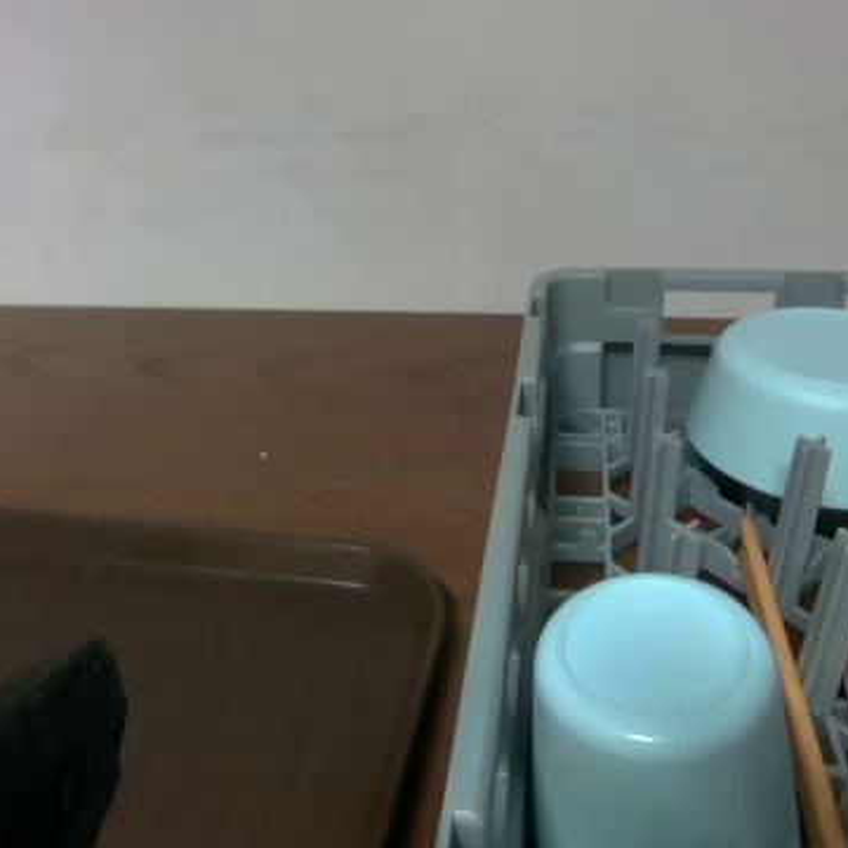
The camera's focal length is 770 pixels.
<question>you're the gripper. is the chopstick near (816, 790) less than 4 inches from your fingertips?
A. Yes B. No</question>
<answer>B</answer>
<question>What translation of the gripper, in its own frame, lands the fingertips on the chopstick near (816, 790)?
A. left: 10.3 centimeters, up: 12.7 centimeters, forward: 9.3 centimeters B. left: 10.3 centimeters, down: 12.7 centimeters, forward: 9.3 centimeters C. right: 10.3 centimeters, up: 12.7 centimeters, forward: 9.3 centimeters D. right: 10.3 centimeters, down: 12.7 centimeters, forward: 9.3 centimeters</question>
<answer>D</answer>
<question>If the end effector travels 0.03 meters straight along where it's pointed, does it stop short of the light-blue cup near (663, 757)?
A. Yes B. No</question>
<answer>A</answer>
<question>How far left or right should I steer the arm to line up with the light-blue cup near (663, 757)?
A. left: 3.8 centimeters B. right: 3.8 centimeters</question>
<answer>B</answer>
